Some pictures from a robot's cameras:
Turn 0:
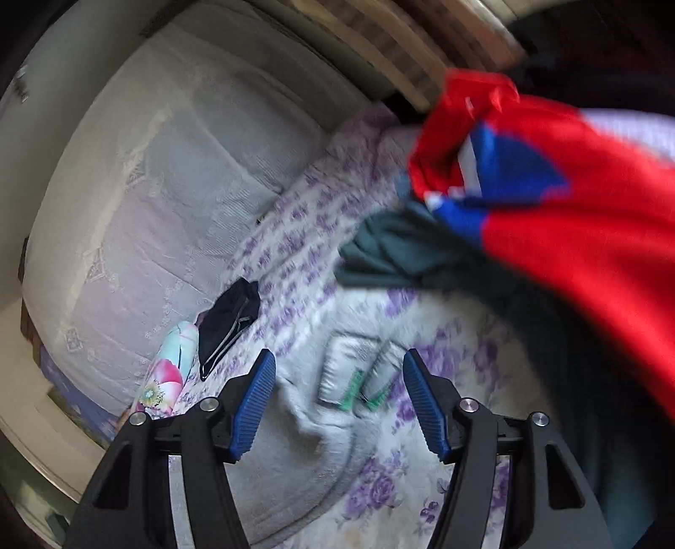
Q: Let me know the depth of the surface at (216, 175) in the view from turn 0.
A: Roughly 68.1 centimetres.
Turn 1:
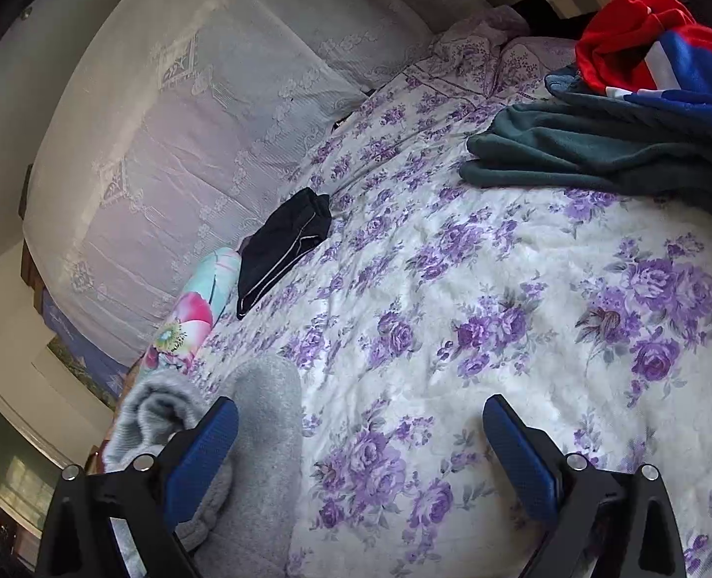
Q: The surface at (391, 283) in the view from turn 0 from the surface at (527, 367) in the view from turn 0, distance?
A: Roughly 17.1 centimetres.
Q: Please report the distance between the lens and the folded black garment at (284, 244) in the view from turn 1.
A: Roughly 57.4 centimetres.
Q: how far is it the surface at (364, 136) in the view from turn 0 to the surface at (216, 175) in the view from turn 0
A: Roughly 45.3 centimetres.
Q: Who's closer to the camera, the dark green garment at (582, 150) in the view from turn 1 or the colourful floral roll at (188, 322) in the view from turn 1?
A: The dark green garment.
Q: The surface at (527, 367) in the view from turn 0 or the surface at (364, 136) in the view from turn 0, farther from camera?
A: The surface at (364, 136) in the view from turn 0.
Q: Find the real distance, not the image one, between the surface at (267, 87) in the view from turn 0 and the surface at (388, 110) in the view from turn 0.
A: Roughly 39.9 centimetres.
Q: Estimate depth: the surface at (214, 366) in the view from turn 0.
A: Roughly 57.7 centimetres.
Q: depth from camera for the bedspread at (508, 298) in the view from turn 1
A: Roughly 14.5 centimetres.
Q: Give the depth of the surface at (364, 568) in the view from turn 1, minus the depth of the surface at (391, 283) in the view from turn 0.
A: -17.7 centimetres.
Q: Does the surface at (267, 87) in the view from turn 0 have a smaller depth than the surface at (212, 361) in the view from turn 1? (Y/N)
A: N.
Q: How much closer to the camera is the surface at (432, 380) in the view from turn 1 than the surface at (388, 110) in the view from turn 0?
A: 41.2 centimetres.
